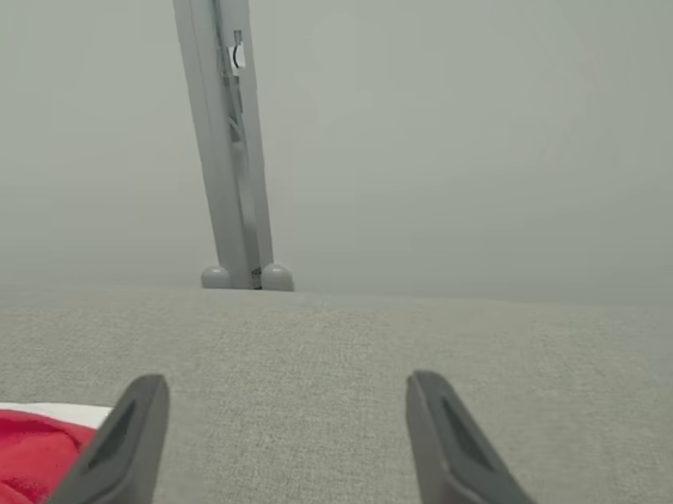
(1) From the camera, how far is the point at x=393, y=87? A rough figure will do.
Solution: around 625 mm
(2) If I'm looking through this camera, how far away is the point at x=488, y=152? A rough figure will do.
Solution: around 634 mm
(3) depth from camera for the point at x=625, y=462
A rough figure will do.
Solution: around 264 mm
